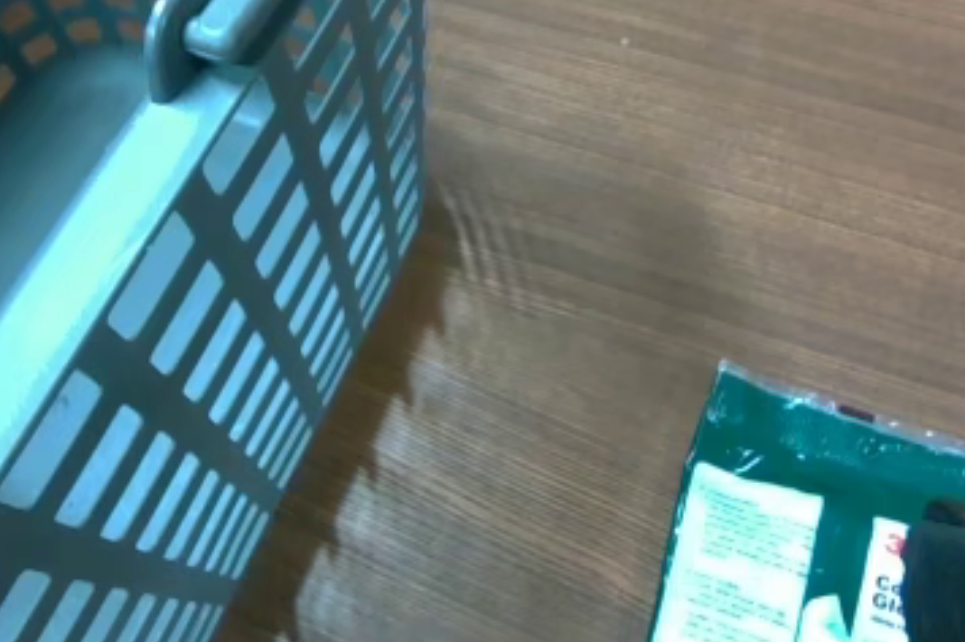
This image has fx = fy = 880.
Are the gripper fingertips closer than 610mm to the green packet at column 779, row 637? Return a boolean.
True
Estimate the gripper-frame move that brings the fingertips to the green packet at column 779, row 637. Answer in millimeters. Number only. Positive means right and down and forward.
126, 207, 162
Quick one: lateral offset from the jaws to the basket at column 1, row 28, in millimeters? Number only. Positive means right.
-227
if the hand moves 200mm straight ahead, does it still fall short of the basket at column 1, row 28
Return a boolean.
True
